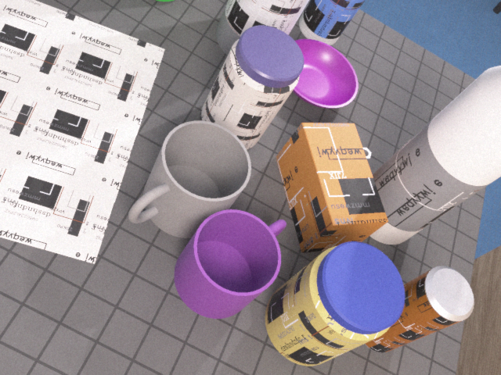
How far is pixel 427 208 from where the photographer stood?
618mm

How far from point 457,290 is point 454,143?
0.138 meters

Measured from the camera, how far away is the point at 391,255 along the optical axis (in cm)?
69.3

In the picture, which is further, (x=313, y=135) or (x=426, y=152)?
(x=313, y=135)

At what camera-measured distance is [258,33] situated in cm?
58.9

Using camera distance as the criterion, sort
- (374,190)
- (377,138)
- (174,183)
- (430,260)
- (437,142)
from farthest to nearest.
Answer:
(377,138), (430,260), (374,190), (437,142), (174,183)

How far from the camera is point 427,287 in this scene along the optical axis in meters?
0.523

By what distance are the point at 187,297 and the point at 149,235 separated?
7.9 centimetres

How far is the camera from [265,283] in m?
0.546

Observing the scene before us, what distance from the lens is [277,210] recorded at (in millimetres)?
665

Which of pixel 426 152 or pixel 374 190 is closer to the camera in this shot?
pixel 426 152

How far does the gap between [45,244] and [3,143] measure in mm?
118

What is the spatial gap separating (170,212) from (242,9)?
277mm

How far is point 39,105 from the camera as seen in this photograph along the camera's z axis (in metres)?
0.619

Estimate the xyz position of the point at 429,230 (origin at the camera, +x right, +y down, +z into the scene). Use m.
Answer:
(0.228, 0.054, 0.733)

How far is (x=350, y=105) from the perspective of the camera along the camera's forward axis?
0.789m

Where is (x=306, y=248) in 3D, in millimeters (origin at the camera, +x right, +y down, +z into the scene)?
(62, 67, 638)

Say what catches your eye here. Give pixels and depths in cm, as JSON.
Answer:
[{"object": "can", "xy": [428, 308], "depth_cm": 52.1}, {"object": "box", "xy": [329, 186], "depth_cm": 60.8}]
